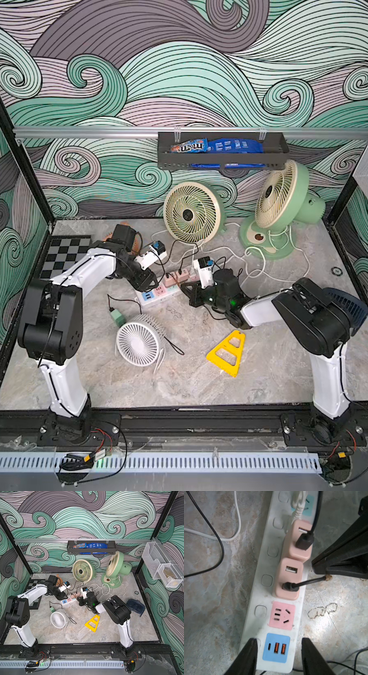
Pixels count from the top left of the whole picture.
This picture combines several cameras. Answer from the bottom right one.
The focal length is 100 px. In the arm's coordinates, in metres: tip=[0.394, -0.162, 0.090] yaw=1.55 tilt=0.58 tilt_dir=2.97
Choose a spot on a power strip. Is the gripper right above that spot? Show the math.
Power strip: pixel (260, 593)
Spot straight below the gripper: (276, 626)
Offset right in the image ~ -0.023 m
Offset up in the image ~ 0.044 m
Image right, in the arm's axes = (cos(yaw), sin(yaw)) = (cos(1.55), sin(1.55)) = (0.021, 1.000)
Image up, in the arm's axes = (-sin(yaw), cos(yaw)) = (-1.000, 0.021)
Move = offset right * image right + offset up * image up = -0.023 * (0.021, 1.000) + 0.044 * (-1.000, 0.021) = (-0.044, -0.022) m
New position = tip + move = (0.394, -0.162) + (-0.044, -0.022) = (0.350, -0.184) m
Length of the move = sqrt((-0.044)**2 + (-0.022)**2) = 0.049 m
Lined up (within 0.02 m)? 0.049 >= 0.02, so no
